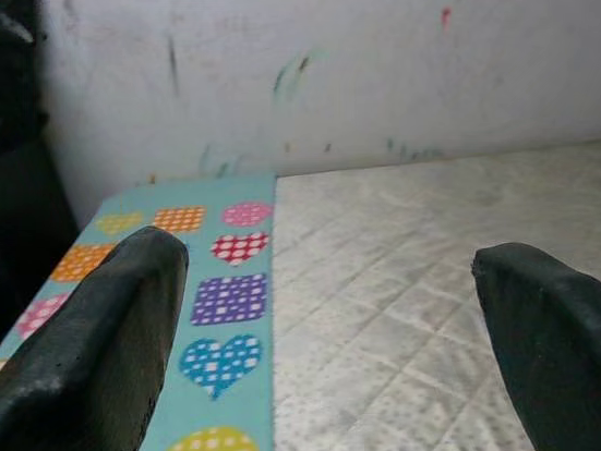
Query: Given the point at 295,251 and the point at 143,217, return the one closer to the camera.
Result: point at 295,251
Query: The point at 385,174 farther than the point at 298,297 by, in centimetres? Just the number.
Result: 43.9
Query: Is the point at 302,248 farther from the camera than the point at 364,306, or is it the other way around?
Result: point at 302,248
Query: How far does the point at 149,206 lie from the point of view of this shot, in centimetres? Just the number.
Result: 115.7
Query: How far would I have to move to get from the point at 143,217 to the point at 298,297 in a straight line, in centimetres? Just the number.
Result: 52.7
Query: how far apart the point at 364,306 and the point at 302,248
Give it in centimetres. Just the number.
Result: 22.6
